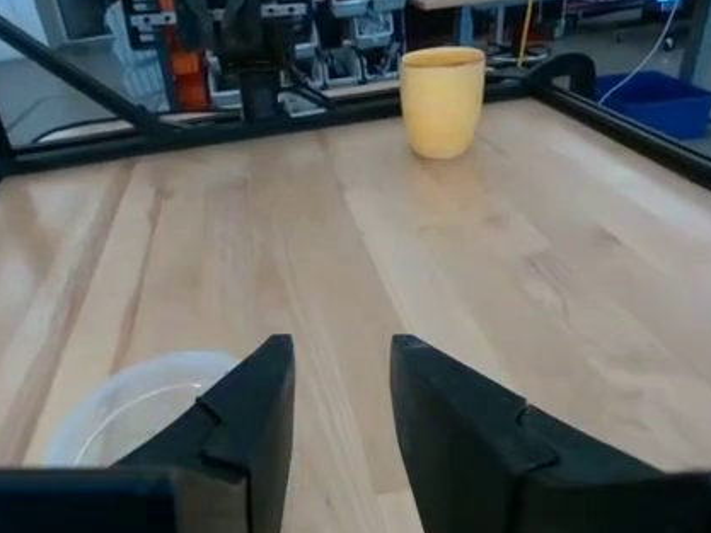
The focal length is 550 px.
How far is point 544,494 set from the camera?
5.7 cm

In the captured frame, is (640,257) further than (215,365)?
Yes

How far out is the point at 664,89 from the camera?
2.751m

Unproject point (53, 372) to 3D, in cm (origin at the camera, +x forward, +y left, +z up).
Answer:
(36.1, 21.0, -7.4)

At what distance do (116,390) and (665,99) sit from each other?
304.3 centimetres

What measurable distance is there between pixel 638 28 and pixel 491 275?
4729 mm

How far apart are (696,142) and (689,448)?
283.0cm

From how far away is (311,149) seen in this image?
2.224 feet

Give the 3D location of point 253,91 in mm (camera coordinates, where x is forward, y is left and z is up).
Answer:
(706, 135, 229)

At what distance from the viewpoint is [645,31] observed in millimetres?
4260

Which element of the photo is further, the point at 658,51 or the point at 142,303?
the point at 658,51

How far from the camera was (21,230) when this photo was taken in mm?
542

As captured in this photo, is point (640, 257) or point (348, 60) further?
point (348, 60)

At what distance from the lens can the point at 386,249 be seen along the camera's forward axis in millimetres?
463

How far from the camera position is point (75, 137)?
2.439ft

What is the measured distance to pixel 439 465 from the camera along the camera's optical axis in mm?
83

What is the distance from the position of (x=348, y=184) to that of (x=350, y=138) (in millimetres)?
146

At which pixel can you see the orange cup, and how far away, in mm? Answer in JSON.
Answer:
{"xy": [440, 99], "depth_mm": 573}
